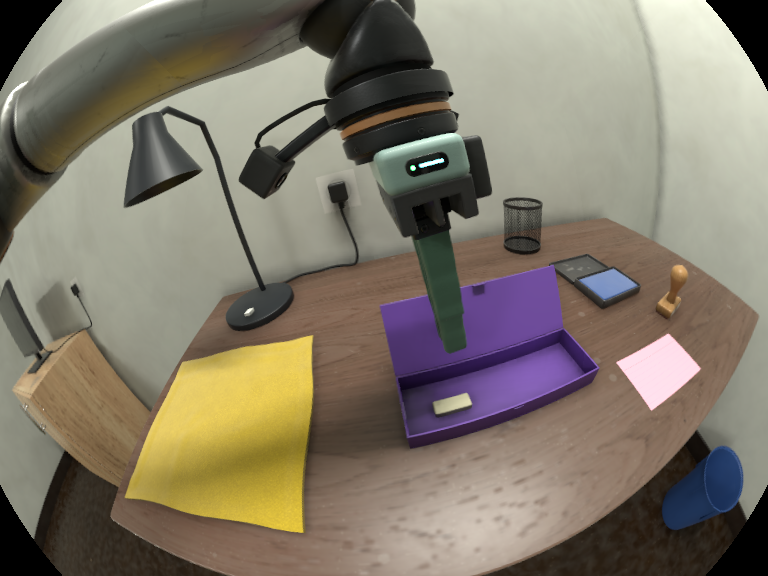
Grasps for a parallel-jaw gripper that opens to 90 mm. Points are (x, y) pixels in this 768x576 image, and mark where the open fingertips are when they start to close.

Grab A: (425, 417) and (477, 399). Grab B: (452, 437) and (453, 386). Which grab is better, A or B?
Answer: A

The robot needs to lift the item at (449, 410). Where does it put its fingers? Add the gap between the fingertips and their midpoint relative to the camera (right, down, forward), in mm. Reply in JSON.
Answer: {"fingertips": [[447, 393], [457, 424]], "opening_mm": 38, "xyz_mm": [65, 115, 225]}

